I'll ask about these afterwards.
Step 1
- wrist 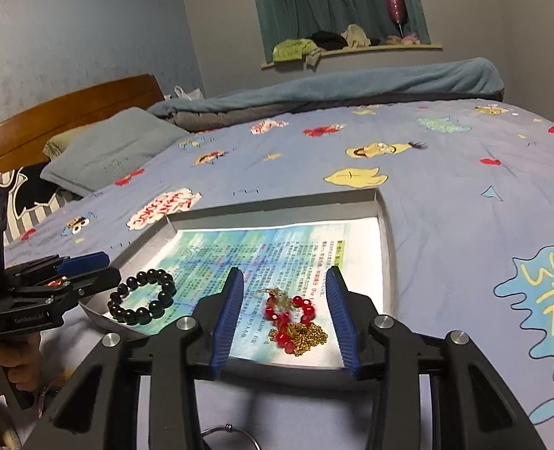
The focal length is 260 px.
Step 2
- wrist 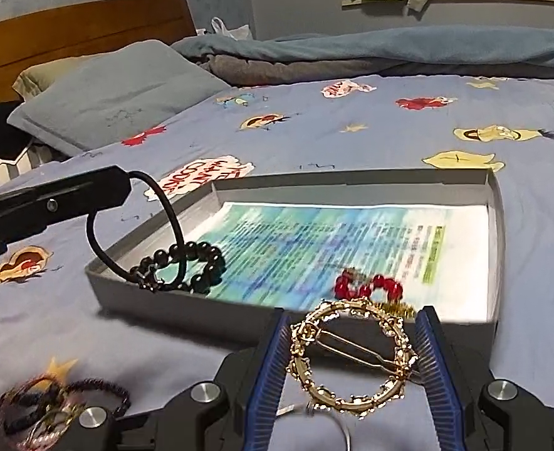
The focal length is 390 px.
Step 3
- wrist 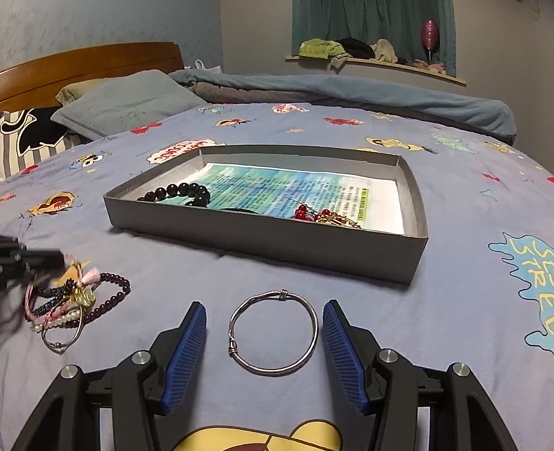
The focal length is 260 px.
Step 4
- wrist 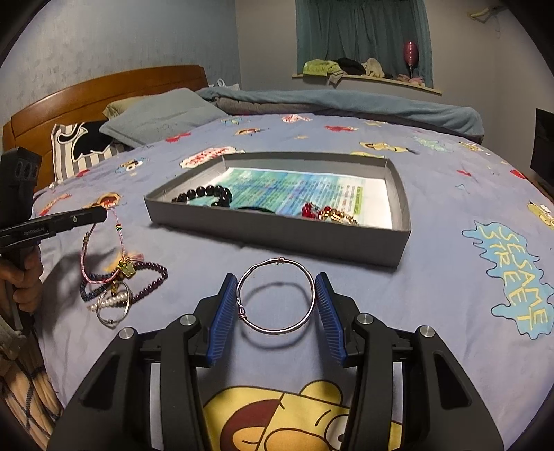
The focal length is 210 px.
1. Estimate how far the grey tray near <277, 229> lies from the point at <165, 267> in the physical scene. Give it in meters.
About 0.11 m, straight-line.
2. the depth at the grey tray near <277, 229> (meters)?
I'd estimate 0.17 m.
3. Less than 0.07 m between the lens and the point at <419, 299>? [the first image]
no
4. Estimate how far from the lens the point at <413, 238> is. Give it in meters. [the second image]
Close to 0.28 m.
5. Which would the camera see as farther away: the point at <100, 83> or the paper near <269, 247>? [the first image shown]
The point at <100, 83> lies farther out.
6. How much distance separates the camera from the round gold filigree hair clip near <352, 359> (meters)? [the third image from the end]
The round gold filigree hair clip near <352, 359> sits about 0.18 m away.
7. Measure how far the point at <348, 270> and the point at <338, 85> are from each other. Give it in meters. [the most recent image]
Straight line: 2.32 m.
